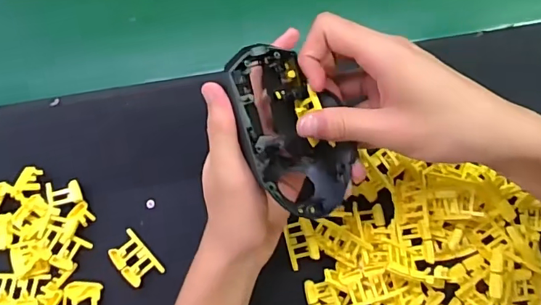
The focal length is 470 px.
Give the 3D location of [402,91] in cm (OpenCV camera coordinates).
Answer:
(8.1, -3.8, 28.5)

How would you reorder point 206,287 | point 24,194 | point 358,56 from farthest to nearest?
point 24,194 → point 206,287 → point 358,56

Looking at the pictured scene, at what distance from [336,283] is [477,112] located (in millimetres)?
171

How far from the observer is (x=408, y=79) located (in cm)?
28.3

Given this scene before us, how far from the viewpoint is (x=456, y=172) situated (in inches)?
15.38

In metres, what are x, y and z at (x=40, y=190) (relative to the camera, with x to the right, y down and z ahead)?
(-0.190, 0.031, 0.406)

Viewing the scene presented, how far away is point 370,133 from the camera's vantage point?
295 mm

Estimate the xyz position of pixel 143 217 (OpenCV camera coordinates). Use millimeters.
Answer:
(-105, 53, 406)

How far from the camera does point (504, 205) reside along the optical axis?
14.00 inches

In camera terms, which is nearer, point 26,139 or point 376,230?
point 376,230

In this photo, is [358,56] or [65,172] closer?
[358,56]

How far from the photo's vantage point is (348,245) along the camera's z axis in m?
0.373

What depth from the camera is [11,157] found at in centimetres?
41.5

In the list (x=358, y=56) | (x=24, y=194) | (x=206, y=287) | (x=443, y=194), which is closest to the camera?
(x=358, y=56)

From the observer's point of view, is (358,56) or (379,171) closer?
(358,56)

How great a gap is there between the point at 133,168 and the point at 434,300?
0.271m

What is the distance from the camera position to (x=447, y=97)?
282 millimetres

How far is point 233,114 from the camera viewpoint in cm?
30.1

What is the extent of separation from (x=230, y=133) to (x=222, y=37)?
56.3 cm

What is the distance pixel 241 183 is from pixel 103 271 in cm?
16.9

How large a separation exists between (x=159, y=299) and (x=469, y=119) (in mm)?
273

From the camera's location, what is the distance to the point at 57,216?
1.302 ft

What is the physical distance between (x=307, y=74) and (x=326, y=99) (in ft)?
0.076
